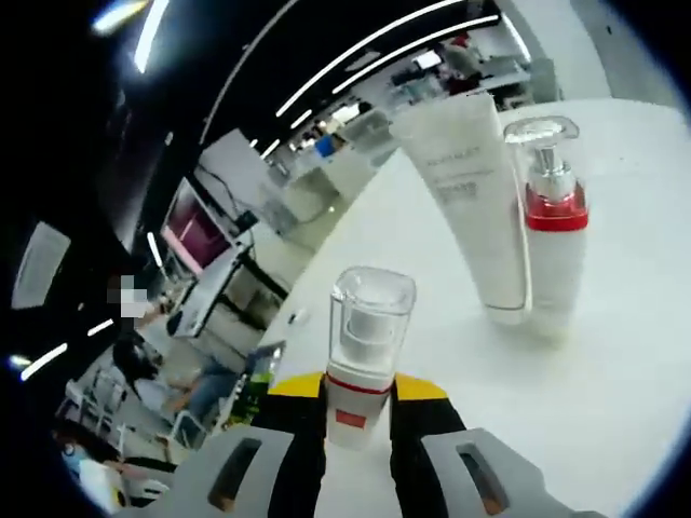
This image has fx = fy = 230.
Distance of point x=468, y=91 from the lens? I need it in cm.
Maybe 143.2 cm.
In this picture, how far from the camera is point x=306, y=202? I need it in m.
It's 3.271 m away.
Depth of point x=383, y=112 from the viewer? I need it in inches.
I'd say 54.7 in.
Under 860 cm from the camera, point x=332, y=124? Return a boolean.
true
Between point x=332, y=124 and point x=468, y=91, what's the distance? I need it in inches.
It comes to 133.8 in.
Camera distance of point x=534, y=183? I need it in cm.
Somewhere near 8.1 cm.
